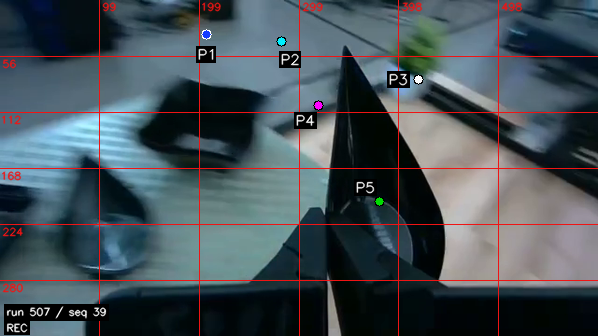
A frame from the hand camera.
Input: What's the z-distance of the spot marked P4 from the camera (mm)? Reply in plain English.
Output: From where the picture was taken, the spot marked P4 is about 595 mm away.
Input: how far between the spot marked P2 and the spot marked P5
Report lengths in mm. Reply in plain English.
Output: The straight-line distance between the spot marked P2 and the spot marked P5 is 3090 mm.
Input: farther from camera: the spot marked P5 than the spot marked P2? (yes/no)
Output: no
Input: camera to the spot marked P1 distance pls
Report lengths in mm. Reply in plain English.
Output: The distance between the camera and the spot marked P1 comes out to 2774 mm.
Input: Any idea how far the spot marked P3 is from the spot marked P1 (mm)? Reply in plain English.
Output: A straight line from the spot marked P3 to the spot marked P1 would be 2633 mm long.
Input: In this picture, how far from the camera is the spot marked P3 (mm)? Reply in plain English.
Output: The estimated depth of the spot marked P3 from the camera is 640 mm.
